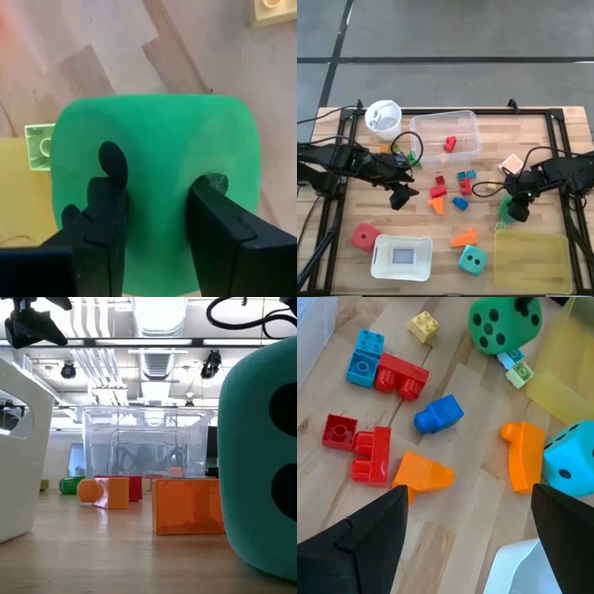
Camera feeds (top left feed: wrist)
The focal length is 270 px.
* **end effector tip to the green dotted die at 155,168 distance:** 1.0 in.
